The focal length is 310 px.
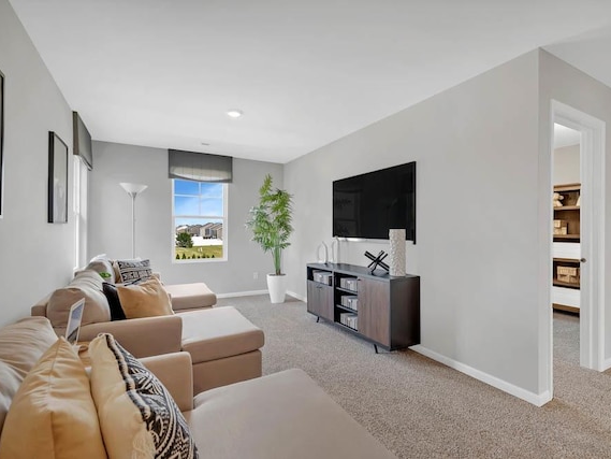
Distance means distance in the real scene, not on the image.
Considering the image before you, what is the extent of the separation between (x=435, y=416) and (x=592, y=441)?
2.73 feet

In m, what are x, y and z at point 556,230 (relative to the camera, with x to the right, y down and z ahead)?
(3.68, 0.02, 4.60)

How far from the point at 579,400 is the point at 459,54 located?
8.50ft

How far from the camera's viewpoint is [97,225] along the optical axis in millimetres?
4551

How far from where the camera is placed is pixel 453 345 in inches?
108

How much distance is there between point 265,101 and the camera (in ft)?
10.2

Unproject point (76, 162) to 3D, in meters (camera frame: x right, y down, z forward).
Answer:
(-2.83, -0.82, 3.88)

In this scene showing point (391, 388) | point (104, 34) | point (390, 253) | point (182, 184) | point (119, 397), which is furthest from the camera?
point (182, 184)

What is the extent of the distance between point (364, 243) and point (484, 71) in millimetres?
2130

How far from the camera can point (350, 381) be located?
8.27 feet

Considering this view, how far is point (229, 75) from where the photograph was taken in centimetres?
256

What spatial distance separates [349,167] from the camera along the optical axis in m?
4.16

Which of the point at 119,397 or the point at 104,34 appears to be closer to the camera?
the point at 119,397

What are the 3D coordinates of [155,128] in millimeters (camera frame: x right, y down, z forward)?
(-1893, -1273, 3958)

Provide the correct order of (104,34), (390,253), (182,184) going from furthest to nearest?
(182,184) → (390,253) → (104,34)

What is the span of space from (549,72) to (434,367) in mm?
2458

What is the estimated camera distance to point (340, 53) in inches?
88.3

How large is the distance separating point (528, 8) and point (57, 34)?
9.42ft

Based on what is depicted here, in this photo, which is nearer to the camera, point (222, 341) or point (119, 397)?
point (119, 397)

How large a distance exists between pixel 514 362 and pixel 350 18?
8.49ft

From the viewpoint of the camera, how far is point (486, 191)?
249cm

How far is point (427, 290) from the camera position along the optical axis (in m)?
3.01
